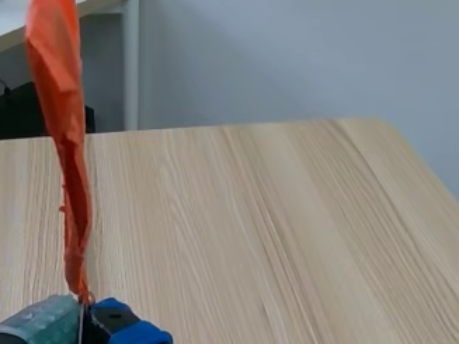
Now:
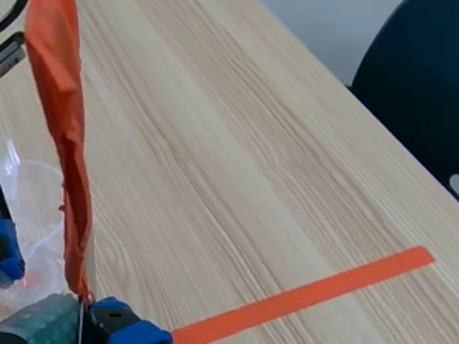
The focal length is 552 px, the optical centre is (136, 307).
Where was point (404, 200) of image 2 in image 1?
out of view
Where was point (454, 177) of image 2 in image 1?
out of view
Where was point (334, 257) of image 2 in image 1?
out of view
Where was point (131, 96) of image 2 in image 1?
out of view
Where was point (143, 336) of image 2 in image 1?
on the gripper
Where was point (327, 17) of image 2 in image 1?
out of view
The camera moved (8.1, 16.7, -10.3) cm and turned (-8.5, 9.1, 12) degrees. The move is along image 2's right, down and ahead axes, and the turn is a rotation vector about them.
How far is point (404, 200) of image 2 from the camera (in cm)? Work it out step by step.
In image 1: out of view, so can't triangulate
Depth by eye ≈ 50.3 cm
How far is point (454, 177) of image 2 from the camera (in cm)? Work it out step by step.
In image 1: out of view, so can't triangulate
Depth by eye ≈ 66.2 cm
